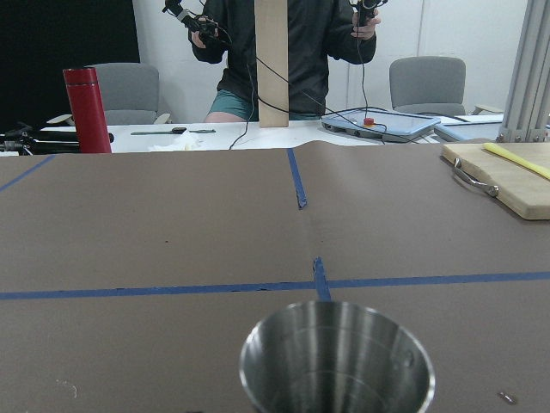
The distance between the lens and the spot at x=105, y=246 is 0.396 m.
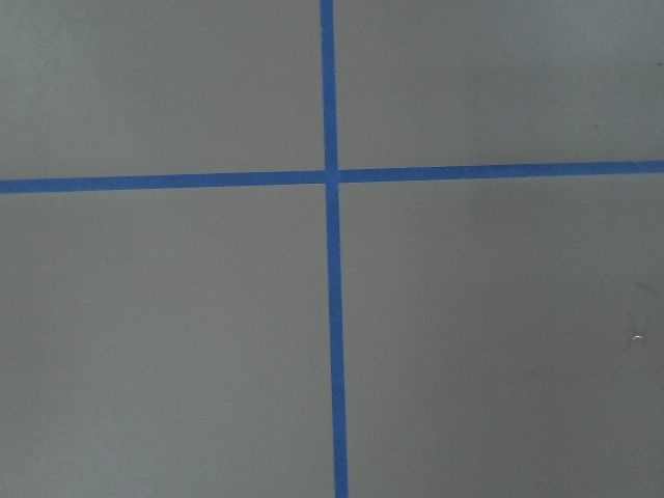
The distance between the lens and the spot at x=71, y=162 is 0.358 m.
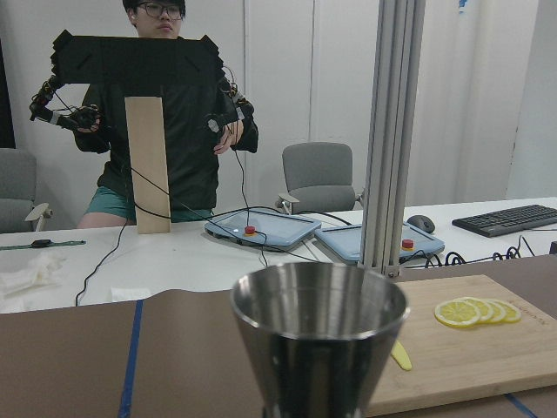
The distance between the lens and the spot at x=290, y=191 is 2.275 m.
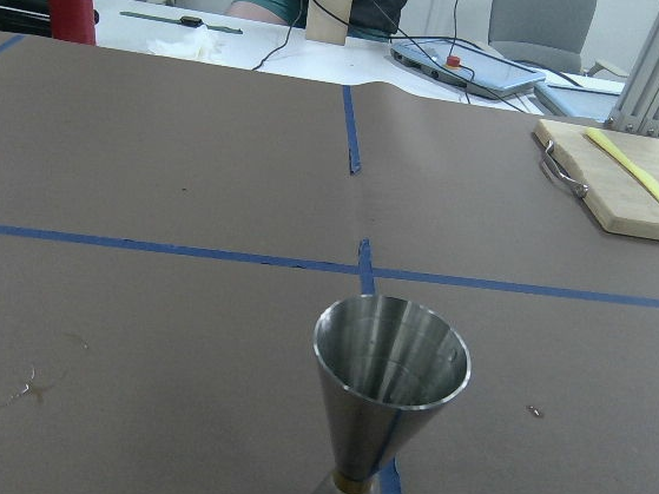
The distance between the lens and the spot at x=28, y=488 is 0.231 m.
